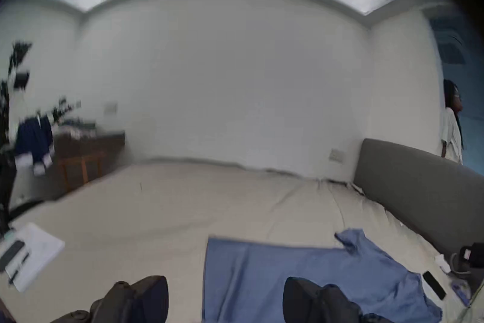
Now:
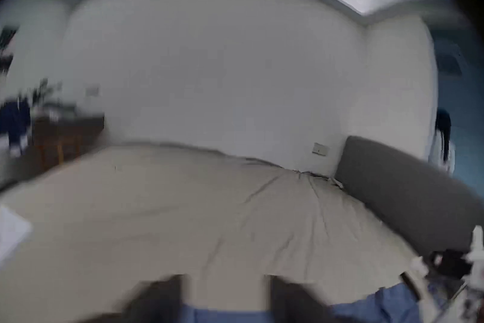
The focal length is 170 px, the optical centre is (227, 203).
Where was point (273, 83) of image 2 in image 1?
[285, 94]
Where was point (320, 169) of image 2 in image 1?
[339, 175]
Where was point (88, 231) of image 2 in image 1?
[121, 244]
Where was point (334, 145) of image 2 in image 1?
[350, 150]
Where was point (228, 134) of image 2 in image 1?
[246, 147]
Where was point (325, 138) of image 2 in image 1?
[340, 143]
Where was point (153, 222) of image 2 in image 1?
[184, 235]
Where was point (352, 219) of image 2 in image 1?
[372, 222]
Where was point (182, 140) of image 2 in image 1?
[202, 155]
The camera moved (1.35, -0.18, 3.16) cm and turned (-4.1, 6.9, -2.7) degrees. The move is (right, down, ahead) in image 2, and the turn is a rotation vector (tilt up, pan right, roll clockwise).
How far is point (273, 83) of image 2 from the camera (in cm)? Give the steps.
In image 1: (285, 94)
Lens distortion: too large to triangulate
Depth by eye ≈ 111.7 cm
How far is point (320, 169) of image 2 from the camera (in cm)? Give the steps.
In image 1: (339, 175)
Lens distortion: too large to triangulate
Depth by eye ≈ 147.3 cm
